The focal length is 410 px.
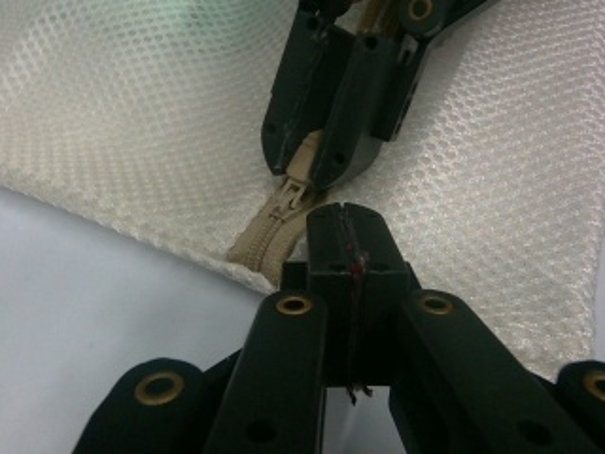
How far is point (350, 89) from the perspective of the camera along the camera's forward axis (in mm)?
99

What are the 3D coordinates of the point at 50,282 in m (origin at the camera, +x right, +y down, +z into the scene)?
(-0.075, 0.017, 0.121)

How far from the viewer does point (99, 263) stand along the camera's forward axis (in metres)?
0.123

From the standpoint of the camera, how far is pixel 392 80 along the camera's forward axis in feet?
0.328

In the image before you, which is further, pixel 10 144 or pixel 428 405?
pixel 10 144

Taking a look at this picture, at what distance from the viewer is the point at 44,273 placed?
0.402ft

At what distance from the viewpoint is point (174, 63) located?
0.495ft

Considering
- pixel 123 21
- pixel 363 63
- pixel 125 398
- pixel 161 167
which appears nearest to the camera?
pixel 125 398

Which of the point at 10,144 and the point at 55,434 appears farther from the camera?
the point at 10,144

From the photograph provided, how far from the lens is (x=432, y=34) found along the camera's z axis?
0.095 meters

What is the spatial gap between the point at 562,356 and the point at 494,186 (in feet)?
0.161

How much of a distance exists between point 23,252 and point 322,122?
0.100 m

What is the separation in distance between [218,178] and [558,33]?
129 mm

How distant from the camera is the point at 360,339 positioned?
0.243 feet

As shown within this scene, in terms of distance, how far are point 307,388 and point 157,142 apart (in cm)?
11.2

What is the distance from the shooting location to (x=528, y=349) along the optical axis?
8.9 cm

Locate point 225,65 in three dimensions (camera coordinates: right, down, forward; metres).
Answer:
(-0.028, -0.060, 0.152)

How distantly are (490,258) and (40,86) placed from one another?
164 mm

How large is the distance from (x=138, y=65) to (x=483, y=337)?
0.481 ft

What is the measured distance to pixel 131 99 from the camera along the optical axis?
14.6 centimetres

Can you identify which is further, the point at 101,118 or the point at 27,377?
the point at 101,118

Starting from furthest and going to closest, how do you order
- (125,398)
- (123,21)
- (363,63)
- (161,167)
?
(123,21)
(161,167)
(363,63)
(125,398)

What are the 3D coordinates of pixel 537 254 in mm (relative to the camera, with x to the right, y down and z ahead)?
(61, 7, 106)
